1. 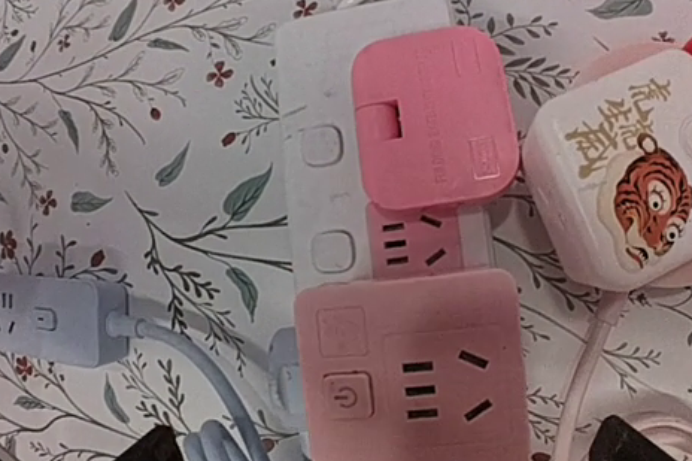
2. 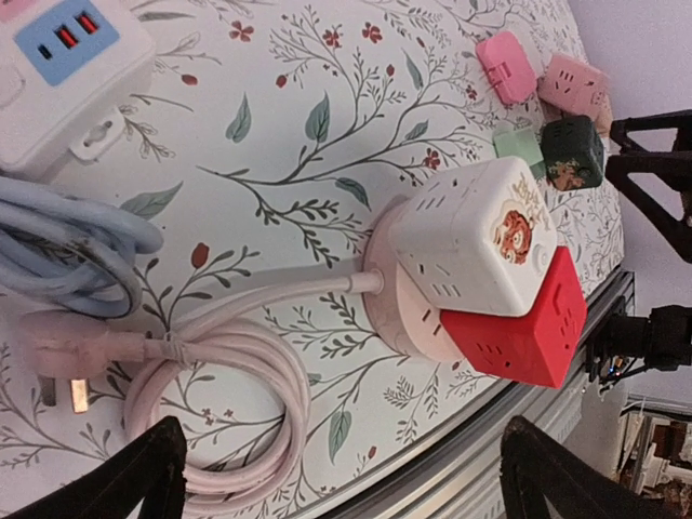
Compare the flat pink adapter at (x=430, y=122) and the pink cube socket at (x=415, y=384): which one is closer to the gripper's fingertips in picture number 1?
The pink cube socket
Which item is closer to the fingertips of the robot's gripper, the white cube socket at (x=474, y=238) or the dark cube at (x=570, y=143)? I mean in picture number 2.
The white cube socket
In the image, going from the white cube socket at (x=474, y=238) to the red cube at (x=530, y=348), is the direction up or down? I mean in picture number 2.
Down
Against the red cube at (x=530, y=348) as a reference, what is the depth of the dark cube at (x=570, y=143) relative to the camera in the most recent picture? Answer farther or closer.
Farther
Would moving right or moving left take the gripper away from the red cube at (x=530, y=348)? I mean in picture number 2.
Left
